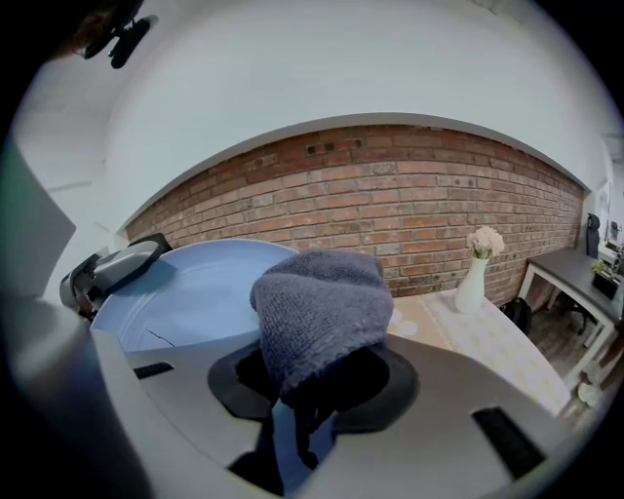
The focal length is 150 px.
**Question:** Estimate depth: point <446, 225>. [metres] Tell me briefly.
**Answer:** Point <446, 225> is at a depth of 0.570 m.

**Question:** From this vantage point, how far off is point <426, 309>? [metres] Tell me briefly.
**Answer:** From the lens, point <426, 309> is about 0.451 m away.

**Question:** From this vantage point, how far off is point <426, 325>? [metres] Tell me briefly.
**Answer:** The range from the camera to point <426, 325> is 0.388 m.

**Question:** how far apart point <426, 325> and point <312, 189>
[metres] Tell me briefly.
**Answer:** Point <426, 325> and point <312, 189> are 0.685 m apart.

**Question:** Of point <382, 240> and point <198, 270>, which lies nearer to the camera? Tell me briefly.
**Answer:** Of point <382, 240> and point <198, 270>, the camera is closer to point <198, 270>.

